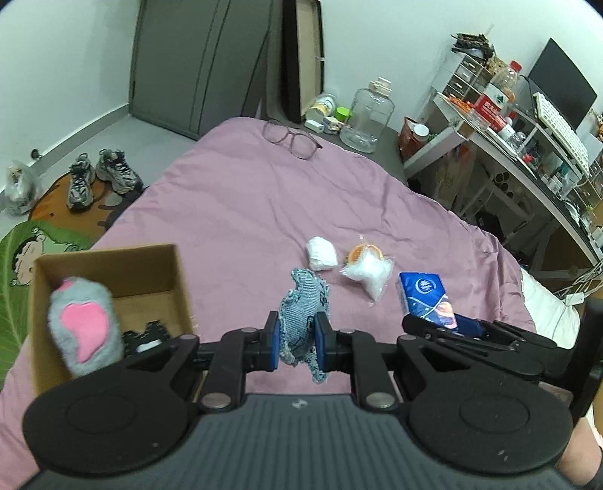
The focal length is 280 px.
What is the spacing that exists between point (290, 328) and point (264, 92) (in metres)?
0.703

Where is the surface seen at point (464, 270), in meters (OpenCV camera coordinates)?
(0.355, 0.042, 0.526)

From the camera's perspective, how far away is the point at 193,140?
51.25 inches

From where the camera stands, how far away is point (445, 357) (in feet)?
0.265

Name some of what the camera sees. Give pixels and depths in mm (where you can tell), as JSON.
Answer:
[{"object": "cluttered desk", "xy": [528, 143], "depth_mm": 662}, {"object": "big clear jar", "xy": [367, 117]}, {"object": "orange toy", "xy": [356, 252], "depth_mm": 437}, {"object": "pink bedspread", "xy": [245, 210], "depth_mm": 438}, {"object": "blue denim soft toy", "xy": [303, 301], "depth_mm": 146}, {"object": "open cardboard box", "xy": [109, 279], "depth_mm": 244}]

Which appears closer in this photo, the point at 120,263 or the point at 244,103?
the point at 120,263

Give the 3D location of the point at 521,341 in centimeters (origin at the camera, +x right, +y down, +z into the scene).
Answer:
(19.8, 8.0, 18.2)

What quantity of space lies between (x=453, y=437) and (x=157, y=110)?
1.644m

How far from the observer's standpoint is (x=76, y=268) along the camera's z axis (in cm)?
21.0

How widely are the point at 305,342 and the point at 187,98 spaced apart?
141.2 cm

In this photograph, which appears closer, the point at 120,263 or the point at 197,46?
the point at 120,263

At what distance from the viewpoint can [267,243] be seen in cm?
41.2

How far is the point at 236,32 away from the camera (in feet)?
2.911

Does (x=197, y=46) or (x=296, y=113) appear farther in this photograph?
(x=197, y=46)

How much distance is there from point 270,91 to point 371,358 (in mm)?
752

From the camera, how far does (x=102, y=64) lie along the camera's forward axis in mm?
856

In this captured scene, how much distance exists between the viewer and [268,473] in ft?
0.126

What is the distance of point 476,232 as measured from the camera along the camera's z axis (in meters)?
0.648
